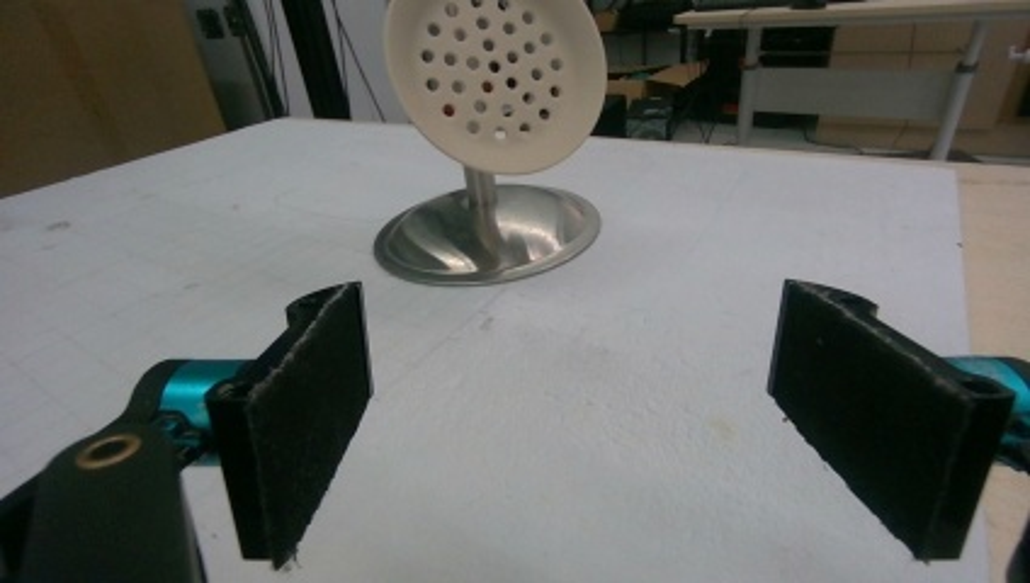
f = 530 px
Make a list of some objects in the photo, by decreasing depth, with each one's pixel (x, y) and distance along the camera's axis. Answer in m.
1. cardboard box: [640, 81], 2.497 m
2. cardboard box: [86, 86], 1.635 m
3. white table: [938, 98], 1.574 m
4. beige perforated disc: [499, 86], 0.265 m
5. white table: [608, 414], 0.195 m

